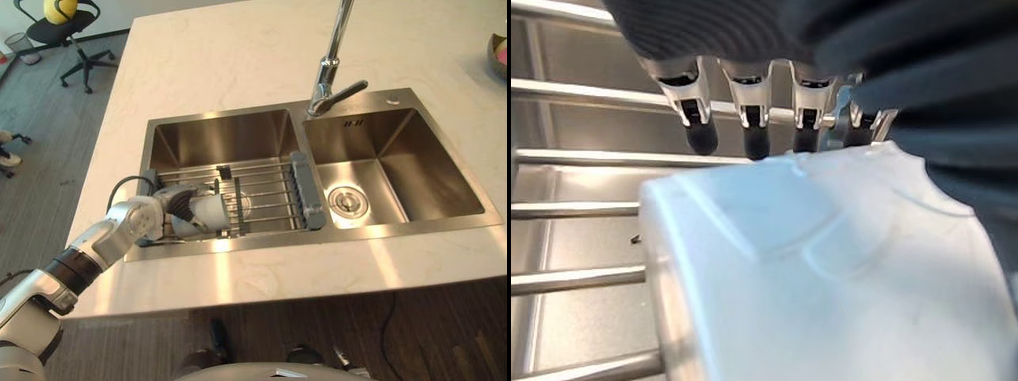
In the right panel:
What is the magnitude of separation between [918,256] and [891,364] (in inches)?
1.25

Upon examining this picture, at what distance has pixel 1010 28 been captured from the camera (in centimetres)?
4.4

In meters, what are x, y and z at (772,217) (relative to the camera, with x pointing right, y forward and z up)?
(0.002, 0.098, -0.008)

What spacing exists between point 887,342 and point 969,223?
0.173ft

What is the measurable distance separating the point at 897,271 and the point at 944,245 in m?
0.021

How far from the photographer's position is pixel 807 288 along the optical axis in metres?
0.084

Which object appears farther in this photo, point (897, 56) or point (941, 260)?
point (941, 260)

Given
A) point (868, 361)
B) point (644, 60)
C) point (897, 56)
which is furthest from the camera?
point (644, 60)

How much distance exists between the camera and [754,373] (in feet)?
0.243

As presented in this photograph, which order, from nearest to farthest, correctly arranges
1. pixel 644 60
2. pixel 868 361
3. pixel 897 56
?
pixel 897 56 → pixel 868 361 → pixel 644 60

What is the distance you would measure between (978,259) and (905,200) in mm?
28

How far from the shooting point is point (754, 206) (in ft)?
0.336

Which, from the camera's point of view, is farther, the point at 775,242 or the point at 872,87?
the point at 775,242

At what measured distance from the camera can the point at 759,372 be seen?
0.074 m

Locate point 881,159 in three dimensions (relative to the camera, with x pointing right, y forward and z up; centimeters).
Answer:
(4.4, 12.4, 1.2)

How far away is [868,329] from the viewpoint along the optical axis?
0.081 meters

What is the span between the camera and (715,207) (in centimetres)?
10.1

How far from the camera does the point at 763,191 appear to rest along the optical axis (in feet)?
0.353

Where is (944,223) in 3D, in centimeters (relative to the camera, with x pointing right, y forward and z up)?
(5.9, 10.7, -1.1)

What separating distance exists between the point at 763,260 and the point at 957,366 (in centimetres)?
5.5

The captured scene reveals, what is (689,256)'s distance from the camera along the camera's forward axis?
9.0 cm

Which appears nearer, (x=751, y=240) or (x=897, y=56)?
(x=897, y=56)

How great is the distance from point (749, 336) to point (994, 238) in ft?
0.189
